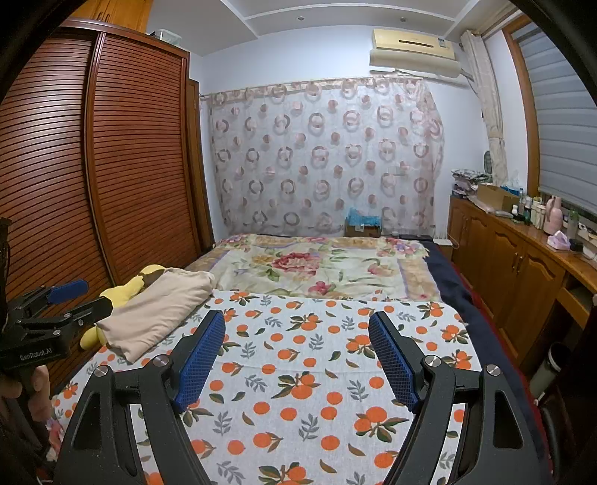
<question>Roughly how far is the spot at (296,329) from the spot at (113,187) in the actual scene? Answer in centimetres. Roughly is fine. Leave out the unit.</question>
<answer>94</answer>
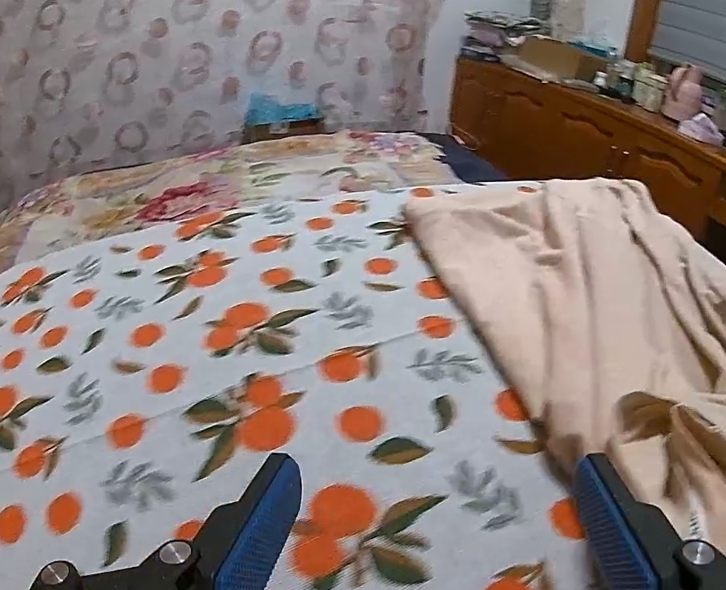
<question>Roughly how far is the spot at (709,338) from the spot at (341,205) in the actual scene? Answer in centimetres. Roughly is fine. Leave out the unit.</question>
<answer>29</answer>
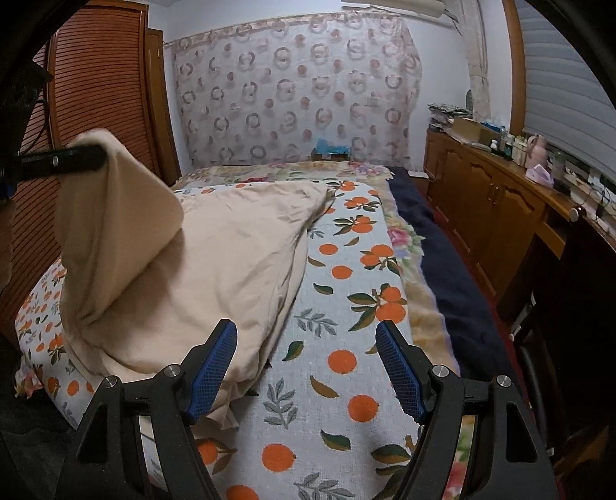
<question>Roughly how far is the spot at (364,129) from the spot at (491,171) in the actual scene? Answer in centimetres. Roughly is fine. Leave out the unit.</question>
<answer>115</answer>
